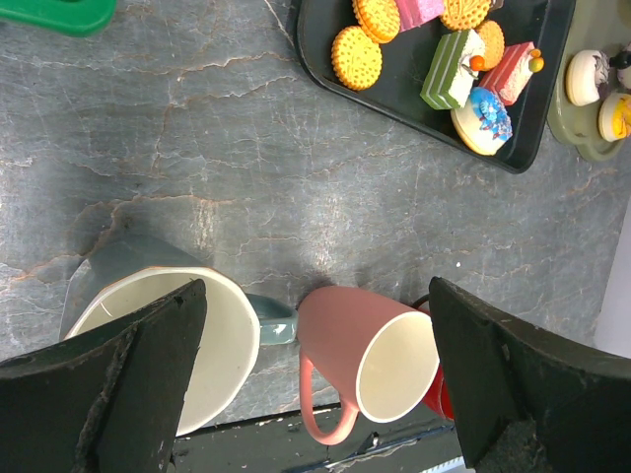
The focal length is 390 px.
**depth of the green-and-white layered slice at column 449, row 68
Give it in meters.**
About 0.350 m

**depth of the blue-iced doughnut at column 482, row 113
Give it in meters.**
About 0.359 m

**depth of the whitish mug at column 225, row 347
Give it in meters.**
About 0.196 m

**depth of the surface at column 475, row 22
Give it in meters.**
About 0.357 m

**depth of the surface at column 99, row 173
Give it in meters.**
About 0.237 m

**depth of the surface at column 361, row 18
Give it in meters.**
About 0.299 m

